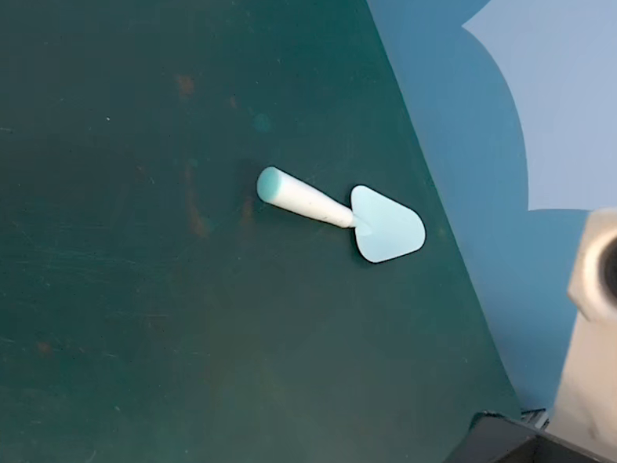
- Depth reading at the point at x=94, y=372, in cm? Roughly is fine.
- 33cm
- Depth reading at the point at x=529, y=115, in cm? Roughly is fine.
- 61cm
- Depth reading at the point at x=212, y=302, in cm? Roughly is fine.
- 40cm
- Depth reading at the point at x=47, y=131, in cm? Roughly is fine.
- 37cm
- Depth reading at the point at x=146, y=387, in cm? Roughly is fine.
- 34cm
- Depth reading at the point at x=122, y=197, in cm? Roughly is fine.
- 38cm
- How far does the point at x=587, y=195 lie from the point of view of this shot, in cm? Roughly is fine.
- 58cm
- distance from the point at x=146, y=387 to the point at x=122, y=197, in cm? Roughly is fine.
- 12cm
